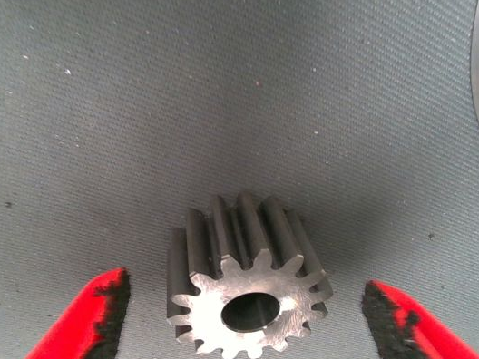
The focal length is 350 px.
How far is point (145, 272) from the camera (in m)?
0.110
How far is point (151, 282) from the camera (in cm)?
11.3
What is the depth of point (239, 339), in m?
0.093
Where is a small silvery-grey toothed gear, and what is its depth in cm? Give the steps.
Pixel: (248, 278)
Edges: (167, 311), (310, 244)
Span in the image = √((310 − 167)² + (311 − 244)²) = 158 px
True span ≈ 4.0 cm
Distance from the camera = focal length × true span / span in the image = 350 × 4.0 / 158 = 8.9 cm
